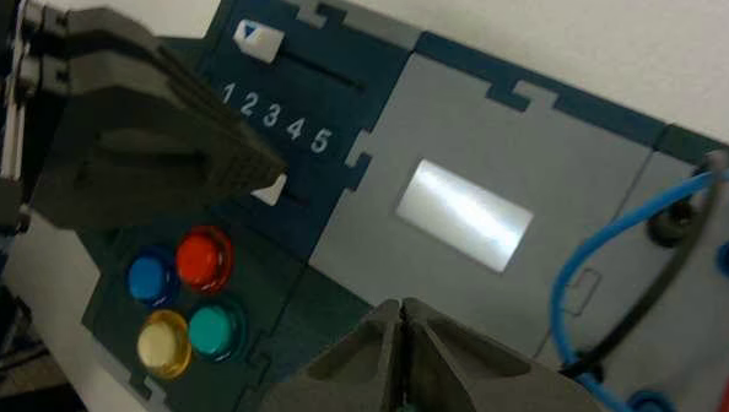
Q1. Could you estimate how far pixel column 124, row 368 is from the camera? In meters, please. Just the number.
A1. 0.265

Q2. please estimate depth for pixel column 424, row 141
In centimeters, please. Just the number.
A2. 20.9

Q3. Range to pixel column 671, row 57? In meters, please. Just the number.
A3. 0.251

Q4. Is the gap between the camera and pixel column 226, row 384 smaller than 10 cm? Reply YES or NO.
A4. NO

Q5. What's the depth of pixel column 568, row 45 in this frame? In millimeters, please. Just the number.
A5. 273

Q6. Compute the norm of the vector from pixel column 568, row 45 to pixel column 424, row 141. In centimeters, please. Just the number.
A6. 12.0

